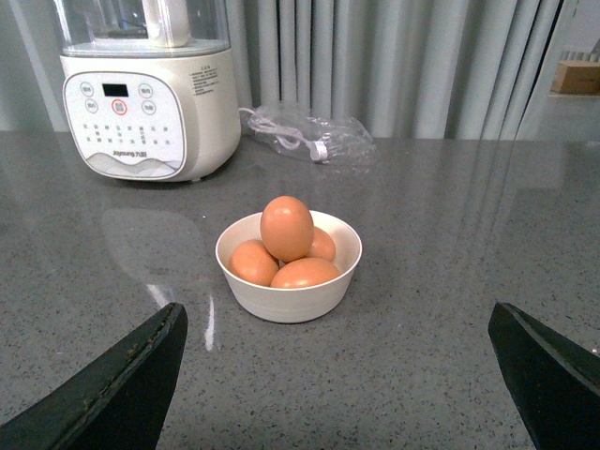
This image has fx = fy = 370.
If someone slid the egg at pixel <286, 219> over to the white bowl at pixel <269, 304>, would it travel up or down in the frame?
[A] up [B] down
B
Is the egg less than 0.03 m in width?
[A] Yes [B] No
B
